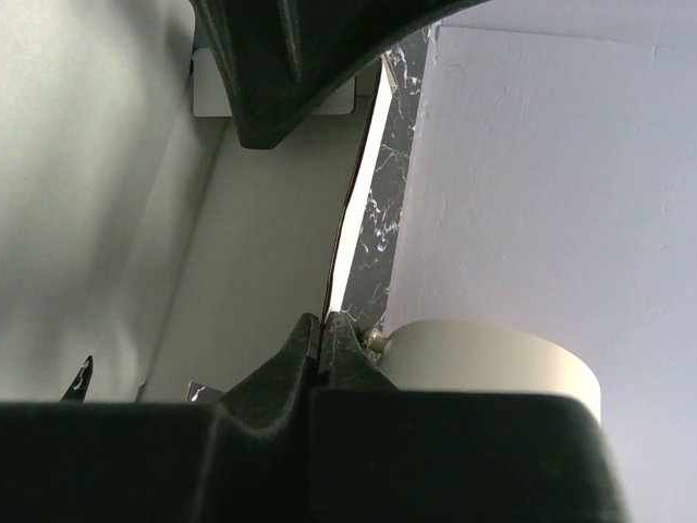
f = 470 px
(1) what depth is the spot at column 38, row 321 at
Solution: Approx. 14.0 cm
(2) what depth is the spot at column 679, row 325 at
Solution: Approx. 50.9 cm
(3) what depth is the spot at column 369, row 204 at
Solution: Approx. 44.3 cm
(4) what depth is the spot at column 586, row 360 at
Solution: Approx. 54.2 cm
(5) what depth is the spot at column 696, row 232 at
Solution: Approx. 49.5 cm
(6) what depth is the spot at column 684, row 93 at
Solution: Approx. 48.4 cm
